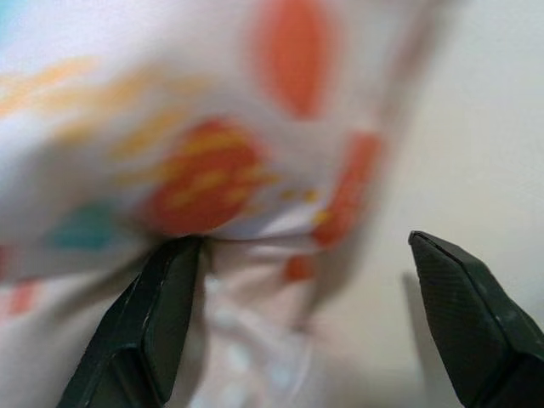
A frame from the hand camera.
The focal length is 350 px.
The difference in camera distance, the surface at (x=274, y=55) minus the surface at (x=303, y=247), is -0.042 metres.
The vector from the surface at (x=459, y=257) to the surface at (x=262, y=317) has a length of 0.058 metres.
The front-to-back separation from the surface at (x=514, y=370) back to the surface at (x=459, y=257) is 0.026 metres.
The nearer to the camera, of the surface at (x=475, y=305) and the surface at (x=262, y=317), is the surface at (x=475, y=305).
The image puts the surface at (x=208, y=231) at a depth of 0.087 metres.
